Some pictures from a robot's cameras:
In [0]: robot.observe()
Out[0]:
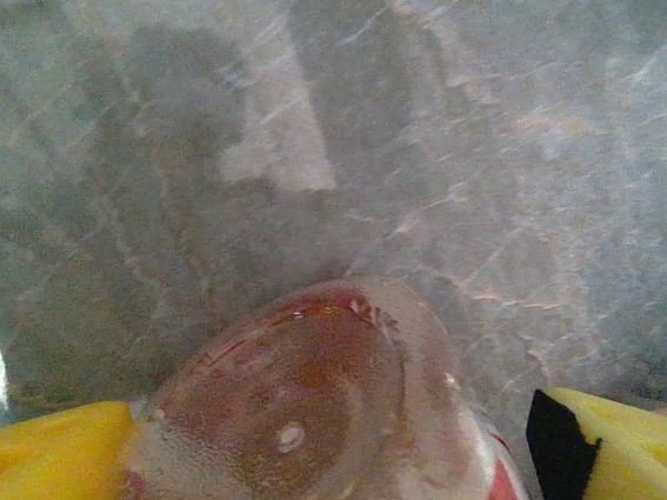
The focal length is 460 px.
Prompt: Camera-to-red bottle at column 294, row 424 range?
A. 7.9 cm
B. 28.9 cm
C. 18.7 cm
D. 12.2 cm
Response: A

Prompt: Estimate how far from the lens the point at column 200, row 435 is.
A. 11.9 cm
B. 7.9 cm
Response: B

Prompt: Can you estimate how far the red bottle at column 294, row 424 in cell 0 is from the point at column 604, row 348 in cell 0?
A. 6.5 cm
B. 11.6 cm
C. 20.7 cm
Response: B

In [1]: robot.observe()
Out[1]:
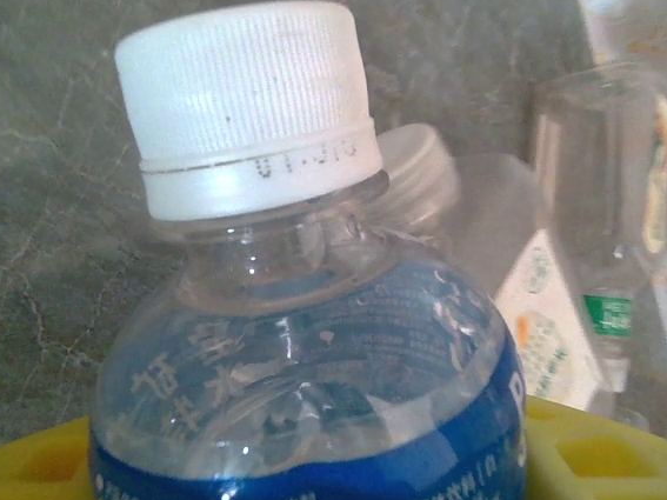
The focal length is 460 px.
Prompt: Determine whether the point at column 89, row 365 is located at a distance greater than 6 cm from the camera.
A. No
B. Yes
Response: B

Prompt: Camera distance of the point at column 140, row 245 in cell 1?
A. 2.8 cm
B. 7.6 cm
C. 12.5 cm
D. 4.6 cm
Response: C

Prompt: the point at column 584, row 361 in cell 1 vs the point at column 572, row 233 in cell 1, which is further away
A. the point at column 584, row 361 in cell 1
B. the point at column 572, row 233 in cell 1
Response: B

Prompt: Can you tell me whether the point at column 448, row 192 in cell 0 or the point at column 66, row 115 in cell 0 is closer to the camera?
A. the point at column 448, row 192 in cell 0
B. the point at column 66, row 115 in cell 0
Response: B

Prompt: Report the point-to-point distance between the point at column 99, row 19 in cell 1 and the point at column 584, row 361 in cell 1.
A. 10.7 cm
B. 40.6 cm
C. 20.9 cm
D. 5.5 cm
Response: C

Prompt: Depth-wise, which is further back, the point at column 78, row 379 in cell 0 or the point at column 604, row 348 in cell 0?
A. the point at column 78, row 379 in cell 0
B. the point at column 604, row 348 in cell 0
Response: B

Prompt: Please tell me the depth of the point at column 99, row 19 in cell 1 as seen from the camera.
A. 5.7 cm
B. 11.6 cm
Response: B

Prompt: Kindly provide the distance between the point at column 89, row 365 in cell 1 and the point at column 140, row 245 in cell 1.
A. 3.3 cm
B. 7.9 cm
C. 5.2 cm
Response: A

